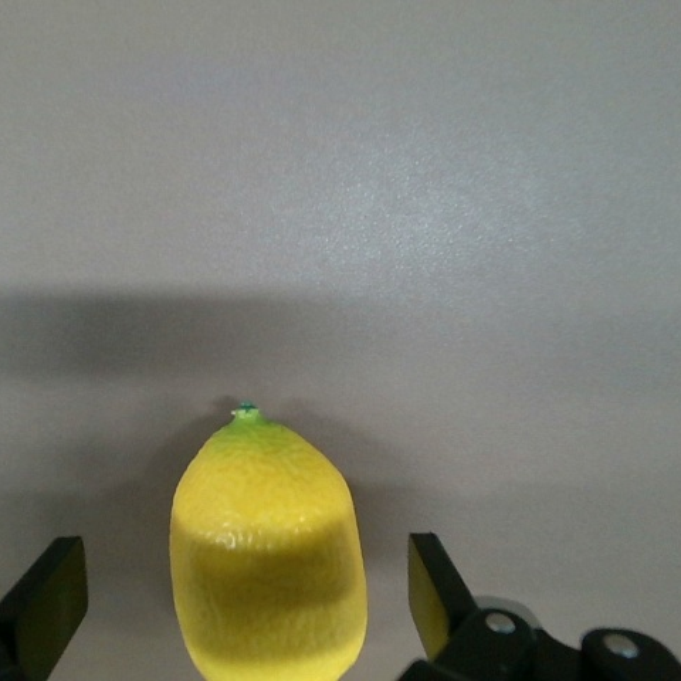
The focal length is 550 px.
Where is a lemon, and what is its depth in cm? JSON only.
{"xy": [267, 559], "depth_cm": 15.1}
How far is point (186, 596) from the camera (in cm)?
15.9
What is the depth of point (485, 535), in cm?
20.7
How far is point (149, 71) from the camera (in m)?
0.185
